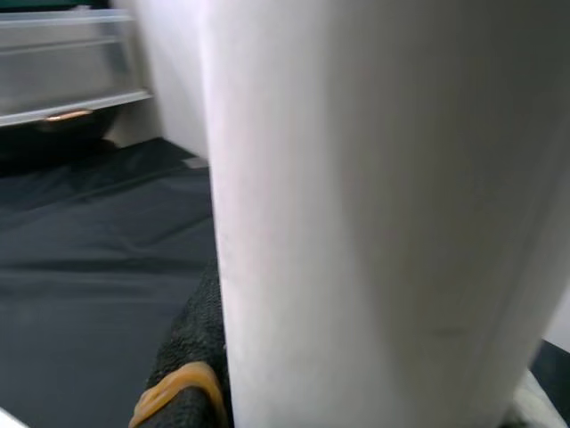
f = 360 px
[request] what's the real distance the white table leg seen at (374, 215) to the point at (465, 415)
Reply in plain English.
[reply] ~4.0 centimetres
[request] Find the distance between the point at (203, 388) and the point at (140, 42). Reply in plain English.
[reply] roughly 94.5 centimetres
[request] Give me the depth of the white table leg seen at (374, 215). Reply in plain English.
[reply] Estimated at 4.8 centimetres.
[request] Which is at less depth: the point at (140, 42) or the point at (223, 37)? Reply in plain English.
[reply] I'd say the point at (223, 37).
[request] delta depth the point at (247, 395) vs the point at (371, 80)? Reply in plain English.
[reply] The point at (247, 395) sits 2.1 centimetres further back.
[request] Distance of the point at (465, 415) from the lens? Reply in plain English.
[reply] About 6.0 centimetres.
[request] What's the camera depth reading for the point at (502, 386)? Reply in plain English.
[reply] Somewhere near 6.0 centimetres.
